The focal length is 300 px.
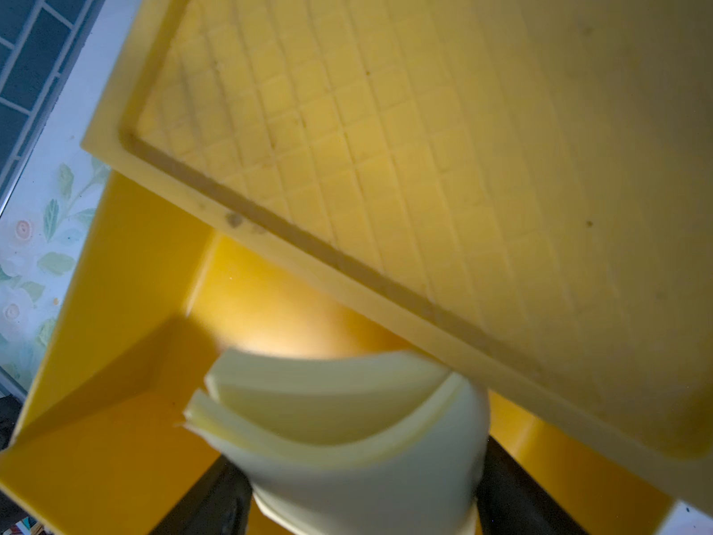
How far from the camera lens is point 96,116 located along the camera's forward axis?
0.090m

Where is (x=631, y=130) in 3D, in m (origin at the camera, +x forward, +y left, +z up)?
(0.071, -0.064, 0.030)

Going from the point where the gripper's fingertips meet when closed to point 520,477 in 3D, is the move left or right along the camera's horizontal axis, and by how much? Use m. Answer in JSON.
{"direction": "right", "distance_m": 0.040}

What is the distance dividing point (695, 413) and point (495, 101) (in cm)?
8.0

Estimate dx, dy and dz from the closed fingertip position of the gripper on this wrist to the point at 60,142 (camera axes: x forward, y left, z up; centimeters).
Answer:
(27.4, 36.1, 19.5)

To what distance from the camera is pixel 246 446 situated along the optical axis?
0.072 m

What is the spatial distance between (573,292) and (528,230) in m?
0.017

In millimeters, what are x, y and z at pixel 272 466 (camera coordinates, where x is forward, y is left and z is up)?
(72, 21, -46)

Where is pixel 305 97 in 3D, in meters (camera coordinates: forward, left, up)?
(0.083, 0.014, 0.043)

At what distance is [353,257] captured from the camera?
0.258 feet

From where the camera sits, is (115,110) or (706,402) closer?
(706,402)

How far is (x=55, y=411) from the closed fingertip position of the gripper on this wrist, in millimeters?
134

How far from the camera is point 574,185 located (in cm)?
7.2

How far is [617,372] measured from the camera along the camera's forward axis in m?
0.069

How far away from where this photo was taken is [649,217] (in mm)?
70

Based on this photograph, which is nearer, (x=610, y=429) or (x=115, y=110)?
(x=610, y=429)

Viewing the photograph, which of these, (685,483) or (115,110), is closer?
(685,483)

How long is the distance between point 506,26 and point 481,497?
119 millimetres

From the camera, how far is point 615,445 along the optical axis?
66 millimetres

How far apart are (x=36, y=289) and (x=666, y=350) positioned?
54.9cm

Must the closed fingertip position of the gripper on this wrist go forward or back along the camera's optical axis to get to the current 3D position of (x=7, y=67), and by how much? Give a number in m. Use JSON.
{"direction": "forward", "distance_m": 0.268}

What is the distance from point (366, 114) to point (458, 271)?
4.5cm

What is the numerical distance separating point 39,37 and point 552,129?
1.879 ft

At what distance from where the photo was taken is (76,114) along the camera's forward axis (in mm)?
366

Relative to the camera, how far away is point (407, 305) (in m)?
0.076
